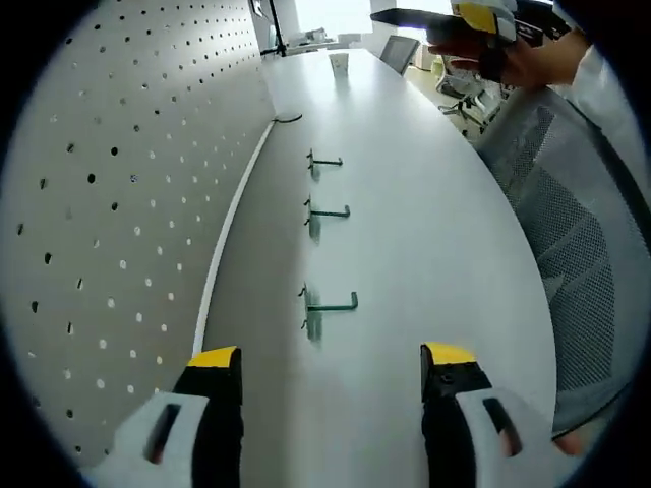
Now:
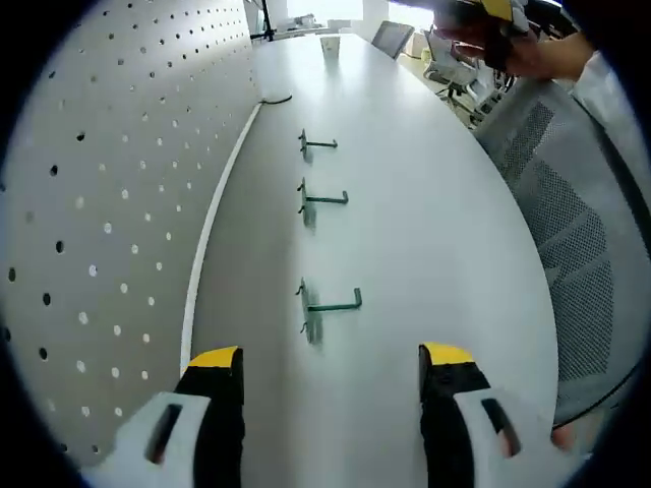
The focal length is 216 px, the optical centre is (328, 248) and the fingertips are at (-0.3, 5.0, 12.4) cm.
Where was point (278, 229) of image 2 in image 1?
[286, 239]
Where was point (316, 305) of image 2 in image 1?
[317, 305]
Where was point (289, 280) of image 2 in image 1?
[294, 283]
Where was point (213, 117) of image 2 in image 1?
[226, 135]
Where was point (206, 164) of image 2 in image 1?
[222, 180]
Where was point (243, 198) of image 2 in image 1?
[256, 211]
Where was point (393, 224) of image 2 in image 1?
[390, 234]
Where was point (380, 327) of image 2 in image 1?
[375, 328]
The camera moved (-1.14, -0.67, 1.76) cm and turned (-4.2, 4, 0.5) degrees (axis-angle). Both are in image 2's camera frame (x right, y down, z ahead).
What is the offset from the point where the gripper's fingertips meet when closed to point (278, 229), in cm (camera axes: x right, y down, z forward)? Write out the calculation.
Same point in image 1: (286, 239)
Lens distortion: small
Without the rotation = (286, 239) rotated by (4.2, -4, -0.5) degrees = (270, 223)
Shift in x = 270 - 278 = -8 px, too small to triangulate
Depth by eye: about 18.5 cm
Right of the camera: about -4.5 cm
Down from the camera: about -1.7 cm
From the fingertips = (right, down, depth) - fingertips = (-4.5, -1.7, 18.5) - (-0.3, 5.0, 12.4) = (-4.2, -6.7, 6.1) cm
Would closing now pinch that exact spot? no
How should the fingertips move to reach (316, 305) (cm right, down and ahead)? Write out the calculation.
Same point in image 1: (317, 305)
Lens distortion: small
Without the rotation = (317, 305) rotated by (4.2, -4, -0.5) degrees = (303, 289)
Shift in y = 289 - 305 = -16 px
Pixels from centre = 289 - 248 = 41 px
Depth = (focal length * move down - pixels from centre * move ahead) / shift = (216 * (-0.67) - 41 * 1.76) / (-16) = (-144.72 - 72.16) / (-16) = -216.88 / (-16) = 13.6 cm
Right of the camera = (x - centre x) * depth / focal length = (316 - 328) * 13.6 / 216 = -0.8 cm
Down from the camera = (y - centre y) * depth / focal length = (305 - 248) * 13.6 / 216 = 3.6 cm
From the fingertips = (right, down, depth) - fingertips = (-0.8, 3.6, 13.6) - (-0.3, 5.0, 12.4) = (-0.5, -1.4, 1.2) cm
Would closing now pinch that exact spot? maybe
